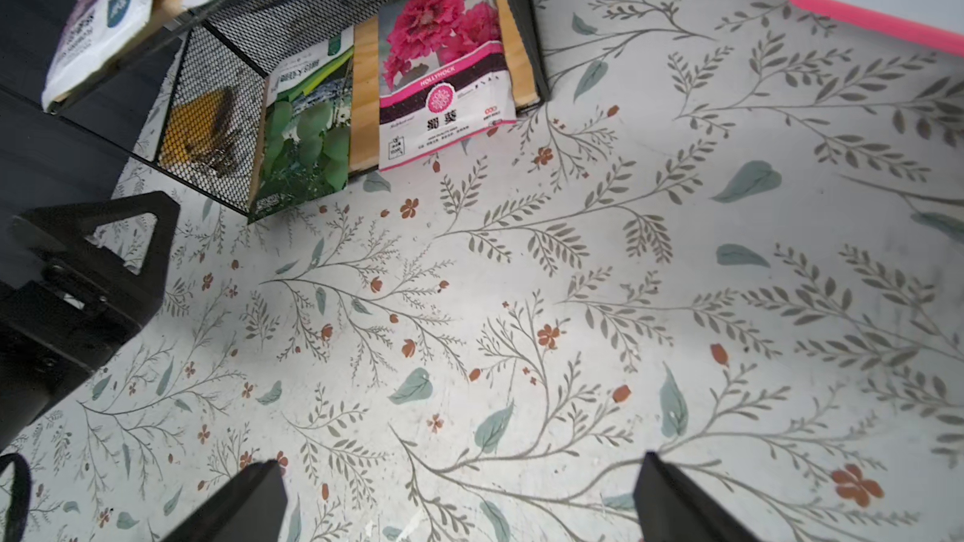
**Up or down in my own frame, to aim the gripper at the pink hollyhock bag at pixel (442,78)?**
up

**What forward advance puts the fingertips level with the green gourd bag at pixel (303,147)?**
32.1 centimetres

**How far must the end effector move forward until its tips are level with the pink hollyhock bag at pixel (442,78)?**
28.9 centimetres

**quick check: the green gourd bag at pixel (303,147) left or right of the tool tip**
left

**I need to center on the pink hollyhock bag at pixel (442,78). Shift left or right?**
left

